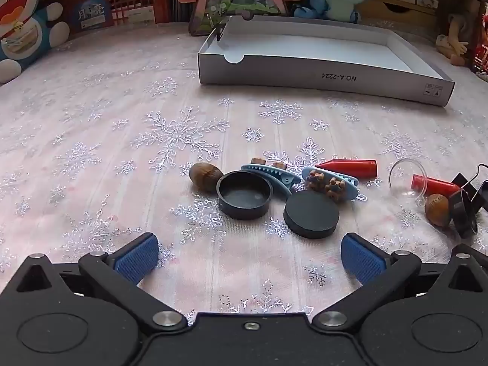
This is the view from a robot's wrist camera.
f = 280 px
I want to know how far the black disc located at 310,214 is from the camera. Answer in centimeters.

16.1 centimeters.

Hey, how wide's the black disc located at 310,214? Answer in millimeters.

33 millimeters.

